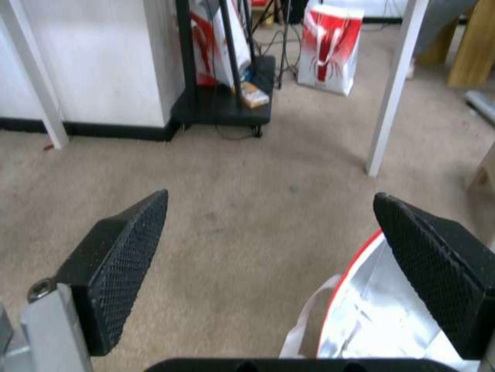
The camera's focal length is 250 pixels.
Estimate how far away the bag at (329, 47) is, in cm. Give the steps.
True size ≈ 28.2 cm
Edge pixels: (301, 43), (357, 51)
Apparent size = sqrt((357 - 301)^2 + (51 - 43)^2) = 57 px
Depth = focal length * true size / apparent size = 250 * 28.2 / 57 = 123.7 cm
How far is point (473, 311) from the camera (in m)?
0.07
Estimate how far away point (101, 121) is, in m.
1.01
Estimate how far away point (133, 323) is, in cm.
52.3
